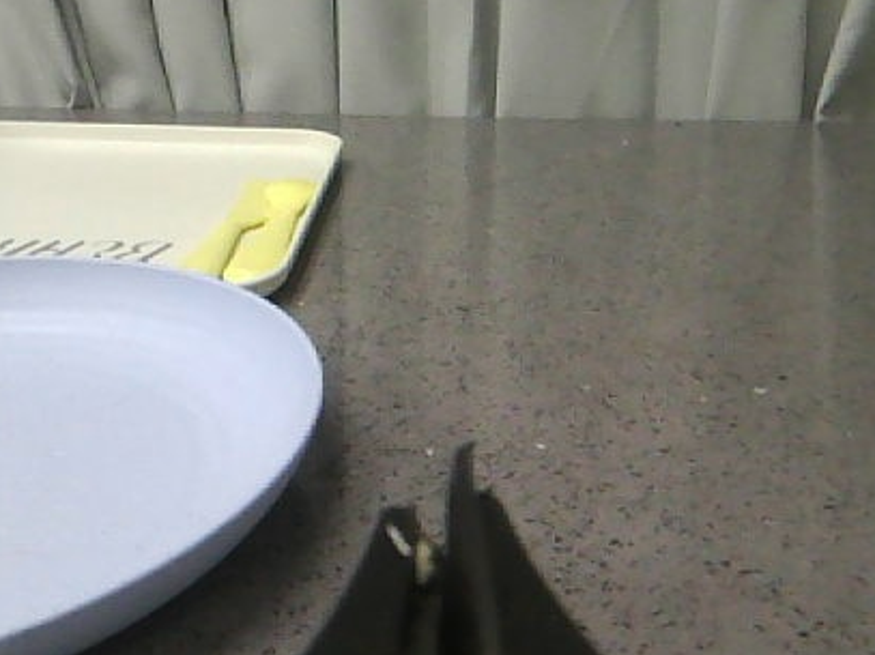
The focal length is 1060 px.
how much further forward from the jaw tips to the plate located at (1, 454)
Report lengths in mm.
187

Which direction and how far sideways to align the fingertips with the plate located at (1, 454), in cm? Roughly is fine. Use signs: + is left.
13

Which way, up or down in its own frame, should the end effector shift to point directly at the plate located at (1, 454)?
down

